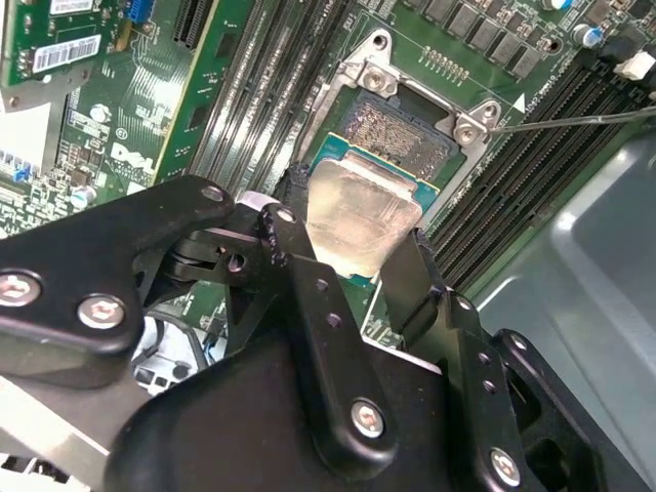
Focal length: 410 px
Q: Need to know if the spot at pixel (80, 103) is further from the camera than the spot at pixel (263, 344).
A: Yes.
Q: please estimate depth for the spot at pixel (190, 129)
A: 16.2 cm.
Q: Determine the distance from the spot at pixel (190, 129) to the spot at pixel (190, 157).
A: 1.9 cm.
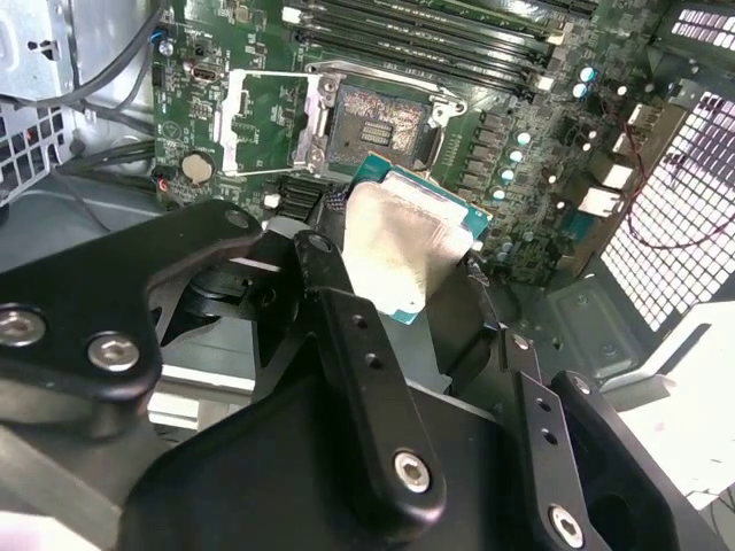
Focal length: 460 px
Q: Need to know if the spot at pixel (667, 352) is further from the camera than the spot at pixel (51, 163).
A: No.
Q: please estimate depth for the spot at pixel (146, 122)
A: 31.1 cm.
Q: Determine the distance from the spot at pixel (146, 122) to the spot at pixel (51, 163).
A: 6.7 cm.
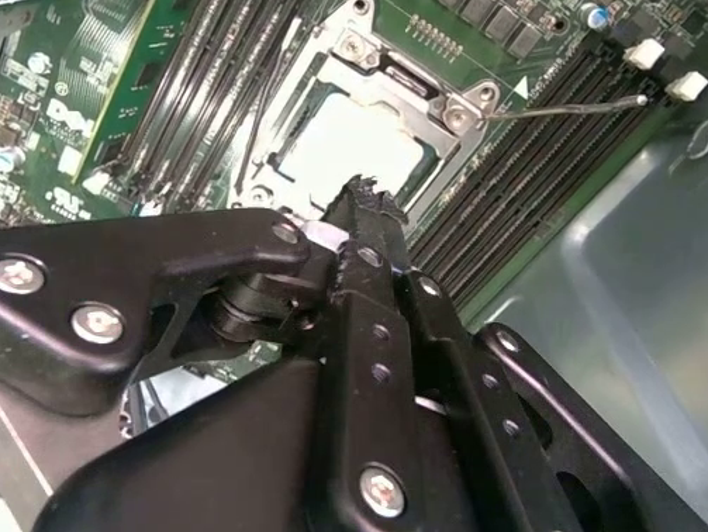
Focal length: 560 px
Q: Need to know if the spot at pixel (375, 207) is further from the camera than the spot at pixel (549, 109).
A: No.
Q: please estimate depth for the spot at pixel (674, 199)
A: 19.8 cm.
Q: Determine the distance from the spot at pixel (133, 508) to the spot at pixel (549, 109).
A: 19.8 cm.
